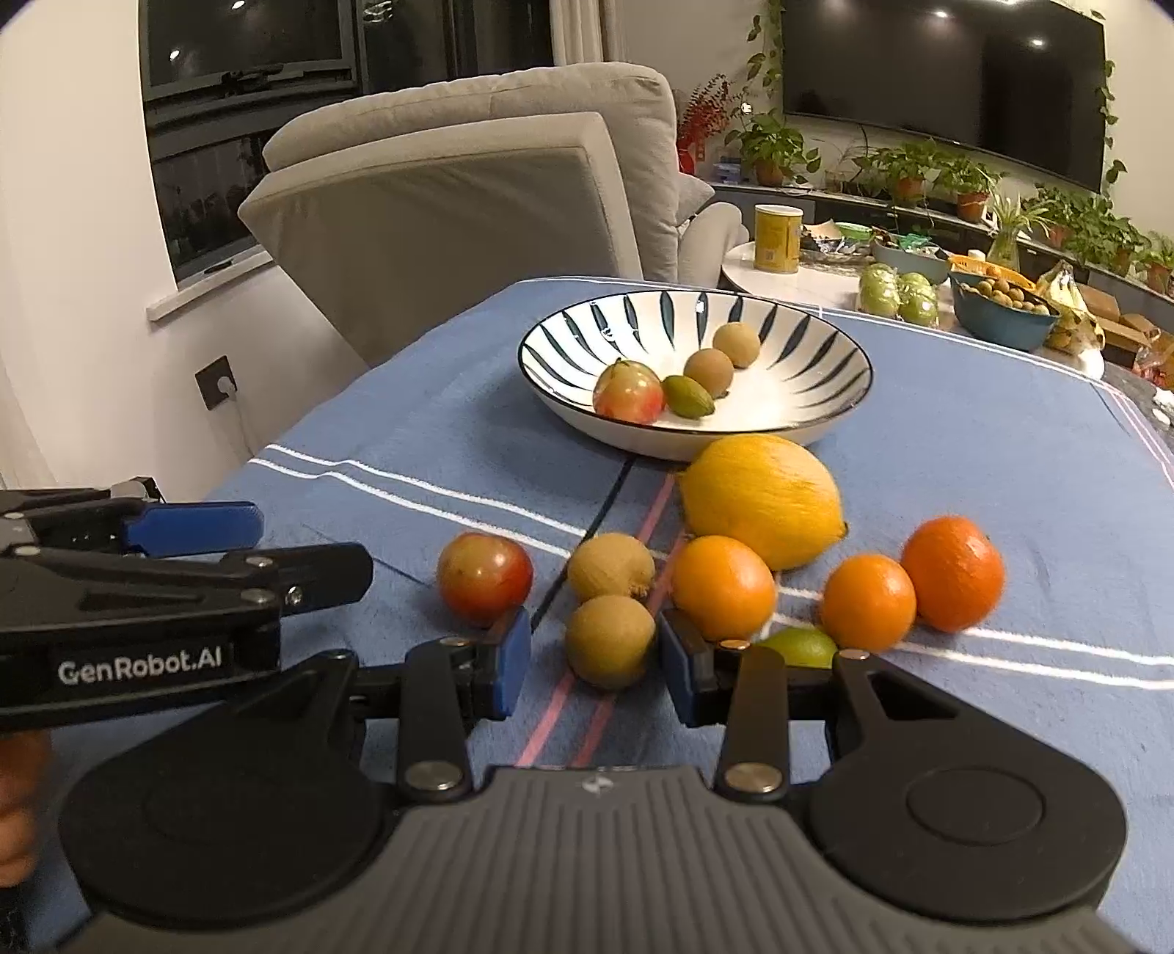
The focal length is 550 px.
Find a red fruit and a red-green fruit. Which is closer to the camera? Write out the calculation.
Red fruit: at (483, 577), depth ≈ 16.6 cm
Red-green fruit: at (628, 392), depth ≈ 23.9 cm
Compare the depths: 16.6 < 23.9
Closer to the camera: red fruit
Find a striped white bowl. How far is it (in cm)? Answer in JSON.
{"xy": [807, 382], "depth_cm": 28.7}
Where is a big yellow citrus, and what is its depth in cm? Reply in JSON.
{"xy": [763, 500], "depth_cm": 17.0}
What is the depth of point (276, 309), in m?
1.042
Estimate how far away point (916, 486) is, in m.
0.225
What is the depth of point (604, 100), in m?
0.498
